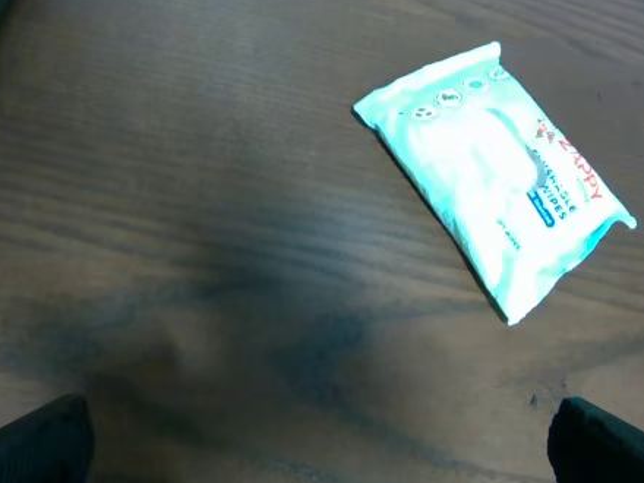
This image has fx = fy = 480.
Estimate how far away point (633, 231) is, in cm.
25.8
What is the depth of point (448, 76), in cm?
23.3
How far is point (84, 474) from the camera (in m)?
0.094
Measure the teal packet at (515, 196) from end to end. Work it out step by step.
Real size ≈ 12.2 cm
Edge pixels: (420, 69), (571, 270)
Apparent size = √((571 − 420)² + (270 − 69)²) = 251 px
